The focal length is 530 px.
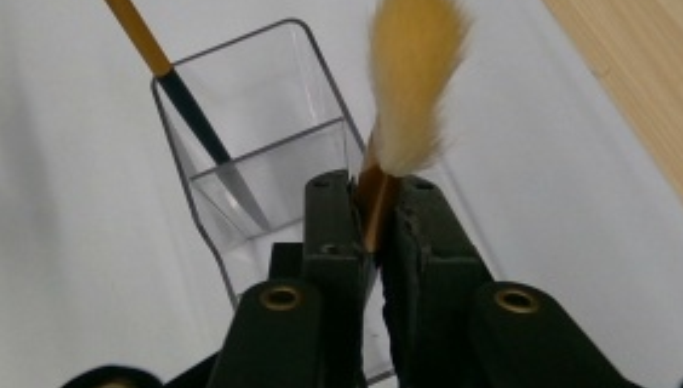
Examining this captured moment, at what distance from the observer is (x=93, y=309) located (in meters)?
0.26

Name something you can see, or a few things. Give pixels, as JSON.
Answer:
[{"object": "makeup brush", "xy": [408, 66]}]

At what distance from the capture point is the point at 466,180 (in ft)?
0.90

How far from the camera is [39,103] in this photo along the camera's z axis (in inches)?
11.75

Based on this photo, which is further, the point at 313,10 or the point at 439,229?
the point at 313,10

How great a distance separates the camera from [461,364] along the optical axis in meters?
0.08

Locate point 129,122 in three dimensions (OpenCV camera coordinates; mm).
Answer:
(-121, -41, 292)

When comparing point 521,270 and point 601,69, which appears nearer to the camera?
point 521,270

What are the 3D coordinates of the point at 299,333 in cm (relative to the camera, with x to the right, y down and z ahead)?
(-0.5, 1.7, 6.7)

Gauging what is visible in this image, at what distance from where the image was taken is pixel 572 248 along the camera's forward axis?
263mm

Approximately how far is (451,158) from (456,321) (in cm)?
20.8

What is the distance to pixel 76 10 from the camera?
0.32 meters

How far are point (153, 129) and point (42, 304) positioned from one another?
10.8 cm

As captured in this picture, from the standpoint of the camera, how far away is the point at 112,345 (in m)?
0.26

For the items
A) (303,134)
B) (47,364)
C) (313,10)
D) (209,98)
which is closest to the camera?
(303,134)

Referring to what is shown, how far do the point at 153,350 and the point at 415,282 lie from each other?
212 mm

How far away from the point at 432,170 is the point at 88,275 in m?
0.19

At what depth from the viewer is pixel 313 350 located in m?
0.06
